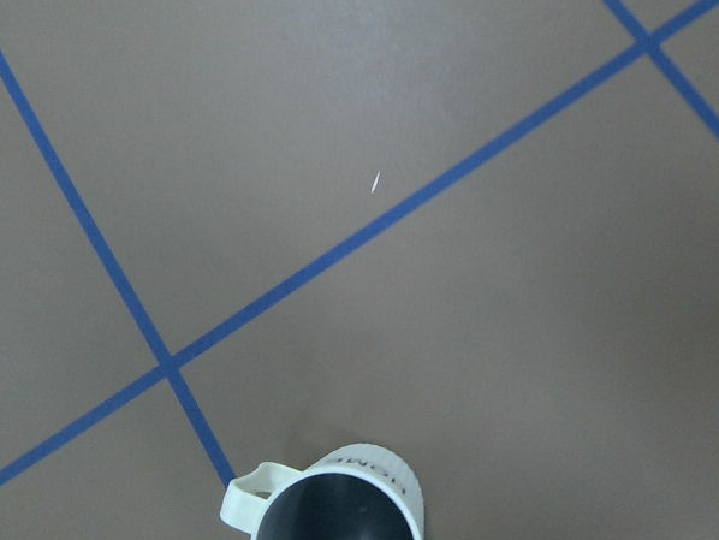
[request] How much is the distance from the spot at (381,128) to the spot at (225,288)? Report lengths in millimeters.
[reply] Around 155 millimetres
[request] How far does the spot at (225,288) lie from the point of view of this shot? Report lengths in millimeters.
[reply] Around 386 millimetres
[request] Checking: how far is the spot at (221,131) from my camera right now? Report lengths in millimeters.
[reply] Around 404 millimetres
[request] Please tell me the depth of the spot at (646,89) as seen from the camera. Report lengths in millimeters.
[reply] Around 365 millimetres
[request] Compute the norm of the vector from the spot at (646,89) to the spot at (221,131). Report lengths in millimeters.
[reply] Around 292 millimetres
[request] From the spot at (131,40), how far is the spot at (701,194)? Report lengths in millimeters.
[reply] Around 418 millimetres
